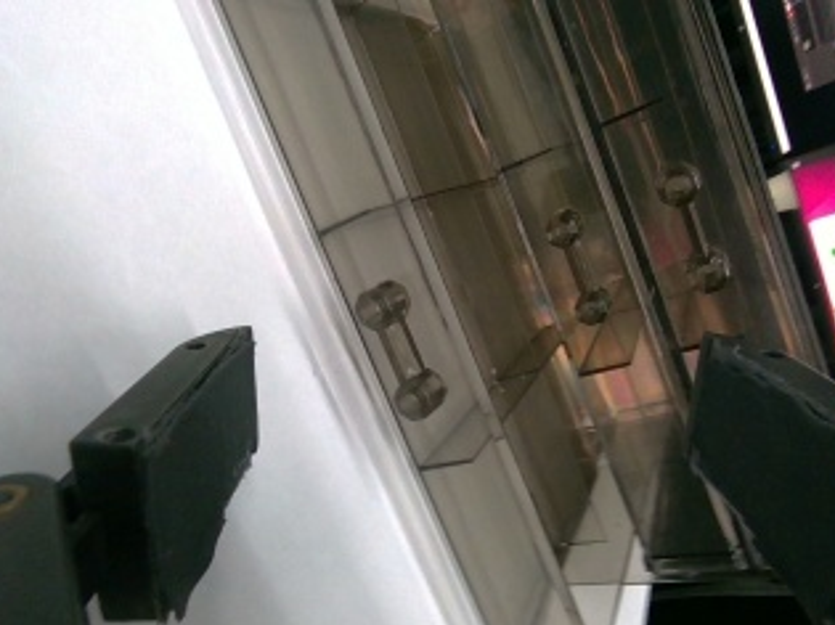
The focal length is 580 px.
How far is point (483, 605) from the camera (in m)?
0.176
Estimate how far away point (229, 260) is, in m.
0.130
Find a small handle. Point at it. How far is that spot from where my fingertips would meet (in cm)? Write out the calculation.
Where the fingertips would meet: at (461, 351), depth ≈ 11.2 cm
Small handle: at (383, 303), depth ≈ 14.2 cm
Forward = object depth - fingertip depth = 14.2 - 11.2 = 3.0 cm
Right of the fingertips ≈ -1.7 cm
Down from the fingertips ≈ -1.0 cm
Straight-line distance = sqrt(forward^2 + right^2 + down^2) = sqrt(3.0^2 + (-1.7)^2 + (-1.0)^2) = 3.6 cm
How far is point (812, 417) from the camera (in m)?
0.070
